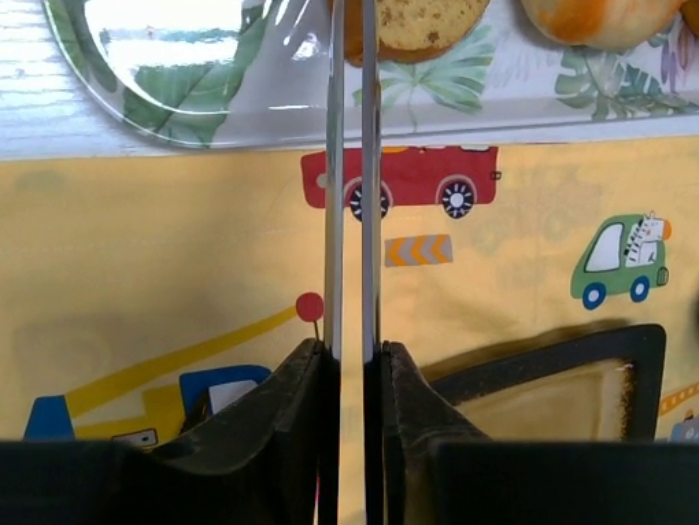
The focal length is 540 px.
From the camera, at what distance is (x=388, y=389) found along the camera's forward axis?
0.347 ft

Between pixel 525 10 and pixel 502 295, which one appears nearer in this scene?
pixel 525 10

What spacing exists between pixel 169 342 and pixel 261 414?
0.14 meters

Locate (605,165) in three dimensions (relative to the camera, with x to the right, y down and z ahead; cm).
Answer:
(14.5, -5.5, 30.0)

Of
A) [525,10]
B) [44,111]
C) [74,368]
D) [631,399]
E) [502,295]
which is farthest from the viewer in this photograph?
[631,399]

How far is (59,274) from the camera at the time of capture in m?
0.20

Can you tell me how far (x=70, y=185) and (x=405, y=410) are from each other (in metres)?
0.16

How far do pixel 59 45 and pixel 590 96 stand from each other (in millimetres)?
242

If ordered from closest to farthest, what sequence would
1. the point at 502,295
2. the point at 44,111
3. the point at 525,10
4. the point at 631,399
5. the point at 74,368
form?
the point at 44,111
the point at 74,368
the point at 525,10
the point at 502,295
the point at 631,399

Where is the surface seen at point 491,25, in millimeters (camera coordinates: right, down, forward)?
(65, -107, 246)

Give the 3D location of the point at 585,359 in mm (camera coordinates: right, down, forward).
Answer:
(136, 56, 300)

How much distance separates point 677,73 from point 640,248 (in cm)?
10.3

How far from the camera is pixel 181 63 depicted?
0.656 ft

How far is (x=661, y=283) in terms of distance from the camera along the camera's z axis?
34.7 cm

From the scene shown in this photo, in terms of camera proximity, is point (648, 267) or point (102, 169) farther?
point (648, 267)

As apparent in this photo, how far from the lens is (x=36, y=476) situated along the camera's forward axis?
1.30 inches

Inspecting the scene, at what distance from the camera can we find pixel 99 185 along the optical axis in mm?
200

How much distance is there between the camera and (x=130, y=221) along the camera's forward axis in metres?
0.21

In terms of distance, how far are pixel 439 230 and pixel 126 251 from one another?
14.1cm

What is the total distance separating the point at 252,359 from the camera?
239 millimetres

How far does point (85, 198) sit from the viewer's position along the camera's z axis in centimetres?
19.9

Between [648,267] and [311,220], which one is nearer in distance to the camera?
[311,220]

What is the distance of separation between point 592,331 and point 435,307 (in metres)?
0.12
